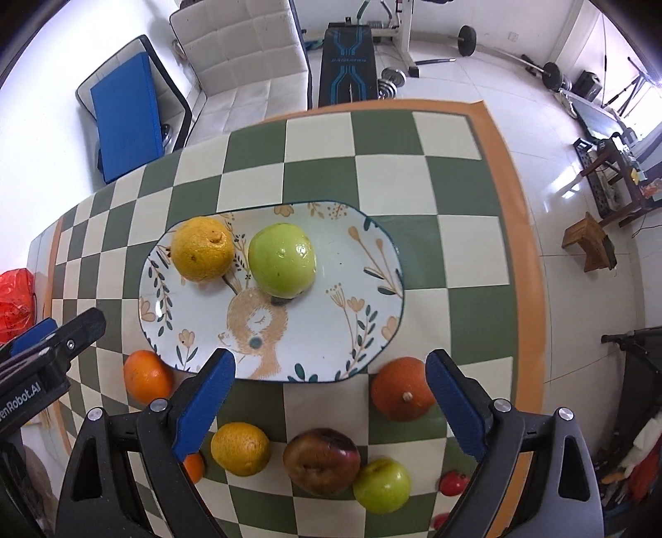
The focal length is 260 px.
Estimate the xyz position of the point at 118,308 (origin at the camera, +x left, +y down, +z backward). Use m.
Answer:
(0.286, 0.038, -0.258)

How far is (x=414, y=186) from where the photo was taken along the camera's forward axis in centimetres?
23.9

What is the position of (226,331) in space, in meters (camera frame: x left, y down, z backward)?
(0.098, 0.049, -0.227)

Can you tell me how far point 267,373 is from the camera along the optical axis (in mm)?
201

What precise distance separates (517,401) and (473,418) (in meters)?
0.21

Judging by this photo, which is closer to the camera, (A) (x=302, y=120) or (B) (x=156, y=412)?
(B) (x=156, y=412)

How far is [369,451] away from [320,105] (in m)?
1.25

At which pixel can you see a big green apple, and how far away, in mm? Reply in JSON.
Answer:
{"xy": [282, 260], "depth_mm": 184}

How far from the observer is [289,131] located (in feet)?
0.87

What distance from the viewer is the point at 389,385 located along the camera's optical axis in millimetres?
171

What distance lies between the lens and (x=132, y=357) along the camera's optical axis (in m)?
0.20

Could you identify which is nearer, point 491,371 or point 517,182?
point 491,371

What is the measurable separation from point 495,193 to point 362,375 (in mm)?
239

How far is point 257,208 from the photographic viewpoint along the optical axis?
223 millimetres

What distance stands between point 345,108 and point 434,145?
12.3 centimetres

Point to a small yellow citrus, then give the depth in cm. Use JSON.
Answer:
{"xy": [240, 448], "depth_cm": 17.2}

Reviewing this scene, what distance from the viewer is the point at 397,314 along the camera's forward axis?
0.636 feet

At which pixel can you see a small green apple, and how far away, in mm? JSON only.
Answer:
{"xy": [383, 484], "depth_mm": 157}

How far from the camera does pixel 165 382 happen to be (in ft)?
0.69

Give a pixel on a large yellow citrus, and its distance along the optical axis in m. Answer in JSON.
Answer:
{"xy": [204, 249], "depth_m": 0.187}

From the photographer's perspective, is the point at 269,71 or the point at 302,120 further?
the point at 269,71

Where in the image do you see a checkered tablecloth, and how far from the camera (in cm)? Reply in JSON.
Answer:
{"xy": [323, 137], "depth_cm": 25.9}

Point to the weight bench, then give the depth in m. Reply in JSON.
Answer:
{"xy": [346, 62], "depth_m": 0.949}
